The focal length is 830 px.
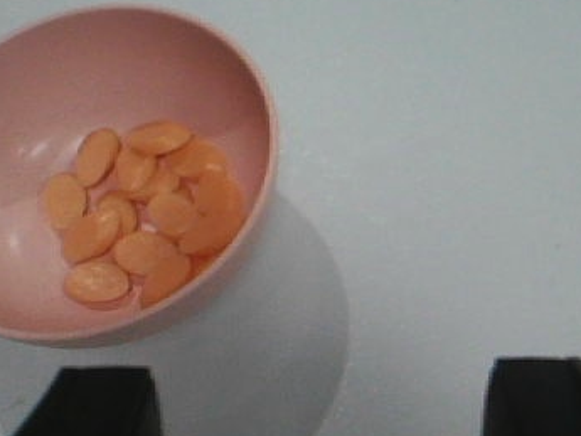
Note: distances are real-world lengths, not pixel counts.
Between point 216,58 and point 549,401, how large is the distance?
0.758ft

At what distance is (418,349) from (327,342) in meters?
0.033

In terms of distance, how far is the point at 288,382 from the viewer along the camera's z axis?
0.300 metres

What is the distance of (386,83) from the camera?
0.358m

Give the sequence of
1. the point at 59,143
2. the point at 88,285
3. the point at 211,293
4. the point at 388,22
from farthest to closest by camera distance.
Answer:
the point at 388,22
the point at 59,143
the point at 88,285
the point at 211,293

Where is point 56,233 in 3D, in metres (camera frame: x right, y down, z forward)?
(-0.093, 0.006, 0.330)

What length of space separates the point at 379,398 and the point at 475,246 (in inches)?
2.73

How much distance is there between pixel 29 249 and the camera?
32.7cm

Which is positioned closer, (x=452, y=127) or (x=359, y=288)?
(x=359, y=288)

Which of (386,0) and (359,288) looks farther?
(386,0)

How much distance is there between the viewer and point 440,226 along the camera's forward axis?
0.322m

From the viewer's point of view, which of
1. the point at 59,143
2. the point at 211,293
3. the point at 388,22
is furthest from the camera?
the point at 388,22

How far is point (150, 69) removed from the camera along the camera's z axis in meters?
0.330

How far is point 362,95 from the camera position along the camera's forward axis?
0.356 meters

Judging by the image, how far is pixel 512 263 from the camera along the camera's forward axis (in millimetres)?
311

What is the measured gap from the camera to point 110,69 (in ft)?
1.092

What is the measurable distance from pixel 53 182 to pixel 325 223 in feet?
0.366

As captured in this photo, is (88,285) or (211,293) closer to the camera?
(211,293)

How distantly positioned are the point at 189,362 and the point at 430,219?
0.352ft

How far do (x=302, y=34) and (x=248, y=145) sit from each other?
85 millimetres

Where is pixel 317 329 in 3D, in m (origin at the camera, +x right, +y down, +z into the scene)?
(0.010, 0.041, 0.308)

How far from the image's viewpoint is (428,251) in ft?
1.043

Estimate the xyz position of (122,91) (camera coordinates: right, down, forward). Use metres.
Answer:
(-0.069, -0.051, 0.338)
